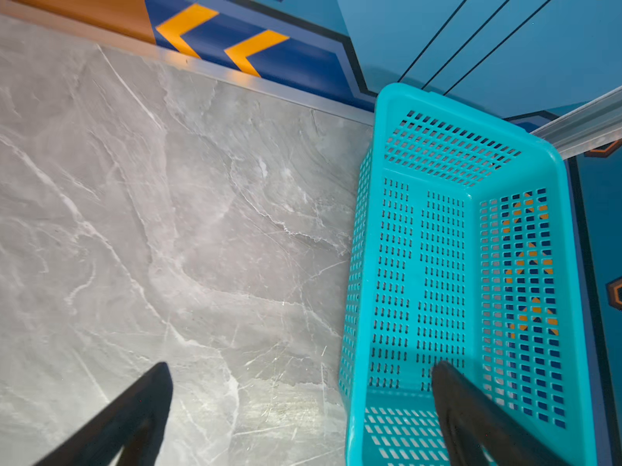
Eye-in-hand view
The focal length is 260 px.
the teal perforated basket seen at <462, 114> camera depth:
30.0cm
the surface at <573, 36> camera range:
29.1cm
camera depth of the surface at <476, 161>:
36.4cm
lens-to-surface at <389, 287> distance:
35.5cm
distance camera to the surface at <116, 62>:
30.0cm
